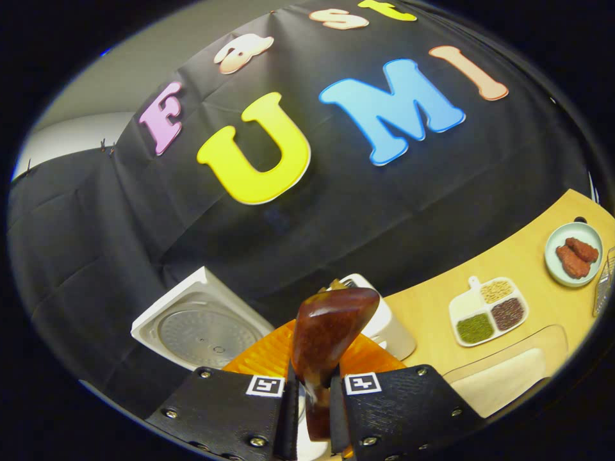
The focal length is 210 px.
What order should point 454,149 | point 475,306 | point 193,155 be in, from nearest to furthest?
point 475,306 < point 454,149 < point 193,155

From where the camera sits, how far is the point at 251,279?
659 millimetres

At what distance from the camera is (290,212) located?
1.820 feet

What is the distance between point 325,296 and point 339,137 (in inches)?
19.74

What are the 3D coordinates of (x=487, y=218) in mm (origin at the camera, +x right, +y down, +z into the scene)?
(528, -44, 431)

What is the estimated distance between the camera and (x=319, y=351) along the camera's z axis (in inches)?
2.58

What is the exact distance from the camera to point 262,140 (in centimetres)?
50.4

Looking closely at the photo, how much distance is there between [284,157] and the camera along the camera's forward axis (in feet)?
1.655

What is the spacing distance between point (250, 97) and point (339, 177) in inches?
15.38

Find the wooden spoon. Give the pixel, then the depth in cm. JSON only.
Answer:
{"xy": [327, 332], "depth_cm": 6.2}

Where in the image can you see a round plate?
(572, 253)

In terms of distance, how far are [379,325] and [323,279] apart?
0.339 metres

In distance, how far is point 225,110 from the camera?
0.495m

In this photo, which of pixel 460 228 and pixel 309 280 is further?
pixel 309 280

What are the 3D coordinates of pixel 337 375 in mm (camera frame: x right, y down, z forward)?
(13, 74, 70)

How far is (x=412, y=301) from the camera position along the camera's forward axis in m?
0.445

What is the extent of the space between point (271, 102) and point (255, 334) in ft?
2.059

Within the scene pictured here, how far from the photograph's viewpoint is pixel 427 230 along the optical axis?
0.493 metres
